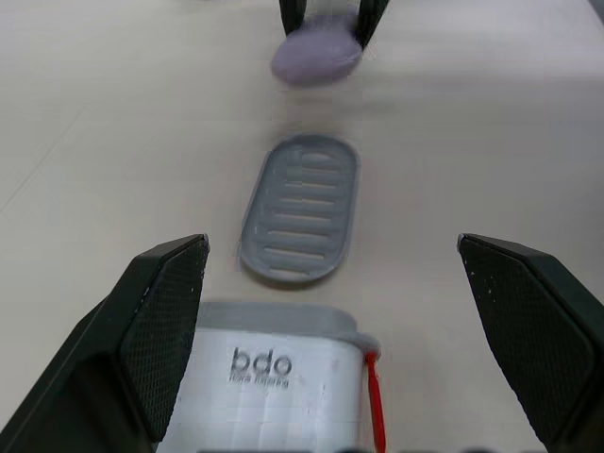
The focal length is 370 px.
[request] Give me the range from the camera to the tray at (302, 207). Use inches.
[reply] The depth of the tray at (302, 207) is 8.0 inches.
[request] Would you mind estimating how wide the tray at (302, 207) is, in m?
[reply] The tray at (302, 207) is approximately 0.058 metres in width.
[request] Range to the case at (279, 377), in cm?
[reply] The depth of the case at (279, 377) is 11.4 centimetres.
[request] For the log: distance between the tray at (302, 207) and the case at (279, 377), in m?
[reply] The tray at (302, 207) and the case at (279, 377) sit about 0.107 metres from each other.
